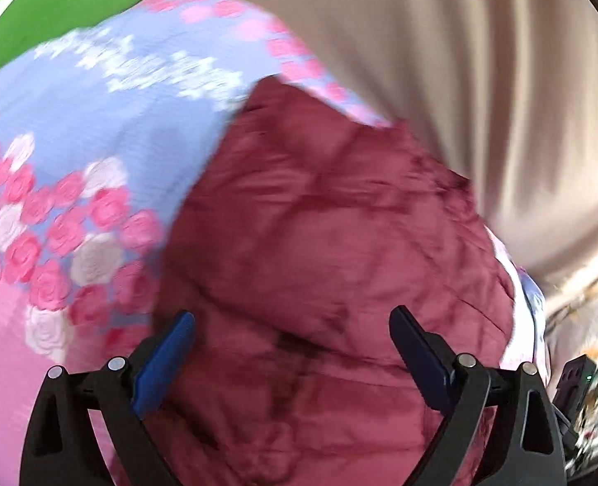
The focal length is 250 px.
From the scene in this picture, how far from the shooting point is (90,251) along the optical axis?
0.123 metres

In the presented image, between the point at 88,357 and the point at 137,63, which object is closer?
the point at 88,357

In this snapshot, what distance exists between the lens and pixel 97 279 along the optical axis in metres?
0.119

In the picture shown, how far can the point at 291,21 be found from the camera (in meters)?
0.244

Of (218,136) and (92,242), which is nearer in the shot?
(92,242)

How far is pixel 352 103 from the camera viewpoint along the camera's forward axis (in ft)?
1.133

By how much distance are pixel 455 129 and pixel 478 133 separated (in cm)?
4.3

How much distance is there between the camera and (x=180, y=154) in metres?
0.194

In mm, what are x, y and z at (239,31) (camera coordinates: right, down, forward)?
(-75, -276, 241)

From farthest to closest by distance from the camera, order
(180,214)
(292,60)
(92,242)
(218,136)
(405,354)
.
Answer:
(292,60) > (218,136) > (180,214) > (92,242) > (405,354)

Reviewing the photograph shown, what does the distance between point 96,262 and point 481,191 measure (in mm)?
563

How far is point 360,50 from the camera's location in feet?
0.862

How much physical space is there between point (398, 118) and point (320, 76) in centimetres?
13.5

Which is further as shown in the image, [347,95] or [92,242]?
[347,95]

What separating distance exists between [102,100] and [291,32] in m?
0.256

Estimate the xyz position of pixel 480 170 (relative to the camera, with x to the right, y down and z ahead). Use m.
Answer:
(0.324, -0.126, 0.356)

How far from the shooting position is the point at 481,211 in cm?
43.7

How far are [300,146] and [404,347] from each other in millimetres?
176

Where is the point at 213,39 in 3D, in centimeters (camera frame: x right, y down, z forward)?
(-10.4, -25.1, 22.7)

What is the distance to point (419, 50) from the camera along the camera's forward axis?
23.5 cm

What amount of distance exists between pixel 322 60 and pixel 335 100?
66mm

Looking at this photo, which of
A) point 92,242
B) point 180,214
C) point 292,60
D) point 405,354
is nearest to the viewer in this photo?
point 405,354

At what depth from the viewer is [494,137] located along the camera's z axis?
29.3 cm
